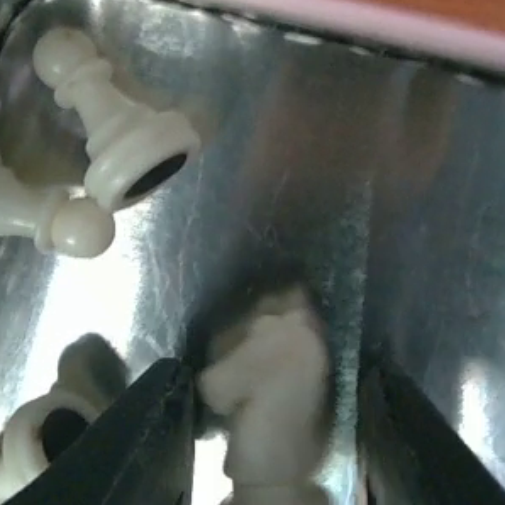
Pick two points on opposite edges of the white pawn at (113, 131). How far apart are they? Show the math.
Physical size ≈ 2.5 cm
Edge pixels: (34, 52), (163, 182)
Size in the image = sqrt((163 - 34)^2 + (182 - 52)^2) = 183 px
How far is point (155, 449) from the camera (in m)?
0.080
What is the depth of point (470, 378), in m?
0.096
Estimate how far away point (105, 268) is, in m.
0.098
